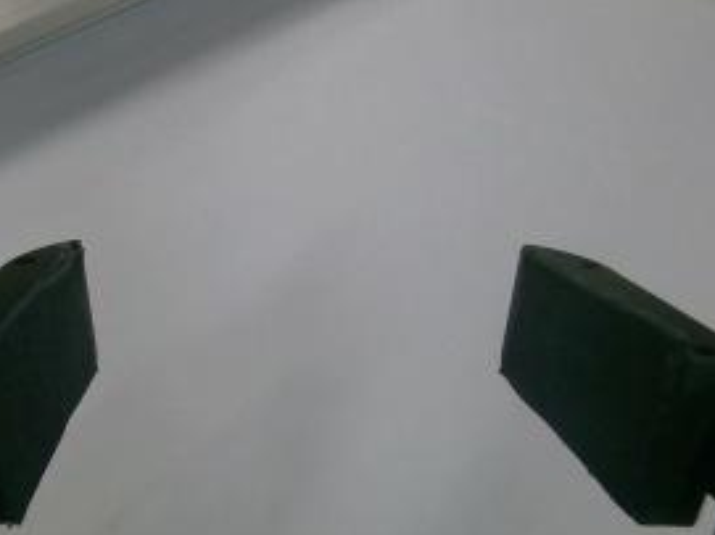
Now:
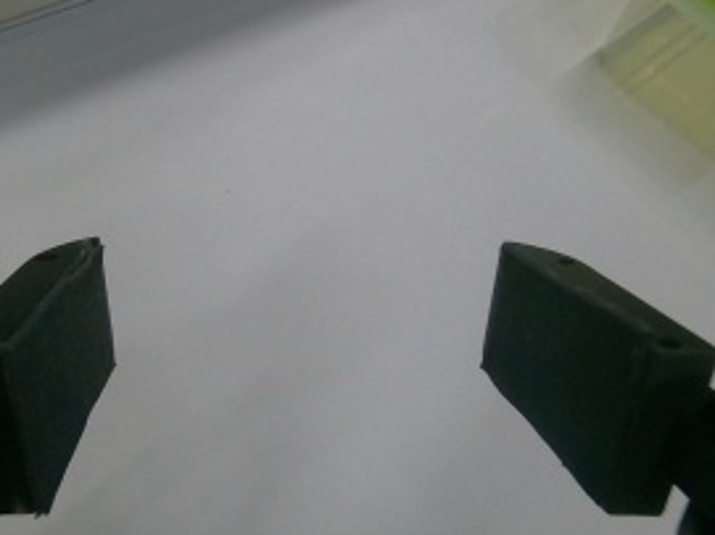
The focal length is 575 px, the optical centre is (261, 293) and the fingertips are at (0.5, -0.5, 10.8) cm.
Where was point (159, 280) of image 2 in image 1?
[155, 294]
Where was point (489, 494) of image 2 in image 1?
[517, 500]
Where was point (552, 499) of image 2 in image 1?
[582, 505]
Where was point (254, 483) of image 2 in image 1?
[267, 494]
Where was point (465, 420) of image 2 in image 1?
[489, 425]
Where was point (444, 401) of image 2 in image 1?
[467, 407]
